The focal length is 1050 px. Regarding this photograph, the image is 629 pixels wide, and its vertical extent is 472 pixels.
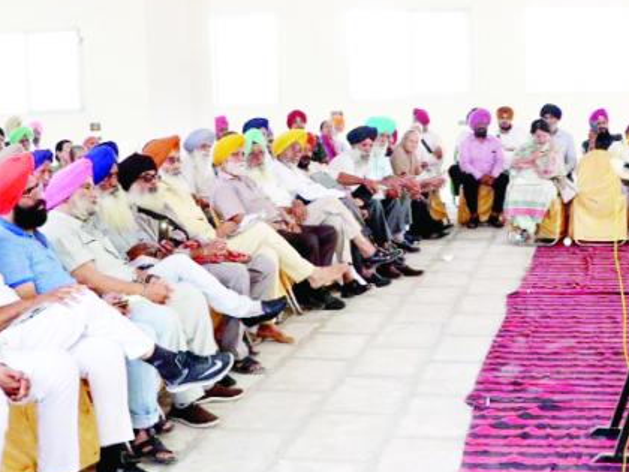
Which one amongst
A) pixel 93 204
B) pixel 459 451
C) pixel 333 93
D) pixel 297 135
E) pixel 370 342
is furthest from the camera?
pixel 333 93

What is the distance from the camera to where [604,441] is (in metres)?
3.55

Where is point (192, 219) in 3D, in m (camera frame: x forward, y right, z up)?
(5.36, -0.62, 0.08)

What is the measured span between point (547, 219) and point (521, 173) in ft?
1.48

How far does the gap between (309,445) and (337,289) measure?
111 inches

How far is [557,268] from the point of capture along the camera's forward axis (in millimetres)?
7190

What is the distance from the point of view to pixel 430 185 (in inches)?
352

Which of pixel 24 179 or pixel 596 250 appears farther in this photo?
pixel 596 250

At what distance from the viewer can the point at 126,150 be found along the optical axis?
14.0m

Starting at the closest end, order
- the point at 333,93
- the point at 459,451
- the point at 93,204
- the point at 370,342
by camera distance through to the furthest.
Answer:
the point at 459,451
the point at 93,204
the point at 370,342
the point at 333,93

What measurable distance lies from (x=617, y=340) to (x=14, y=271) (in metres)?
2.83

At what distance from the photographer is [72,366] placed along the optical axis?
319 cm

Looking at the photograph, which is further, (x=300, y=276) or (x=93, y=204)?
(x=300, y=276)

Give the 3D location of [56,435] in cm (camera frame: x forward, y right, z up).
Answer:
(313, -77, -59)

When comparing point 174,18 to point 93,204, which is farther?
point 174,18

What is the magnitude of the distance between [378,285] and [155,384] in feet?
10.8

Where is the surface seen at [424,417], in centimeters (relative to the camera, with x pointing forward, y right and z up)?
(397, 41, -68)

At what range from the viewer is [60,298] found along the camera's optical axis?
3435mm

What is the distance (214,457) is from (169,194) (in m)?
2.01

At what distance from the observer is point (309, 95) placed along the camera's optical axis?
1282 cm

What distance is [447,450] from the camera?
359 cm

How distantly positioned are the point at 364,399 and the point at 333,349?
2.91ft

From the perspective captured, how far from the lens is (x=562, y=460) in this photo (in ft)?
11.1
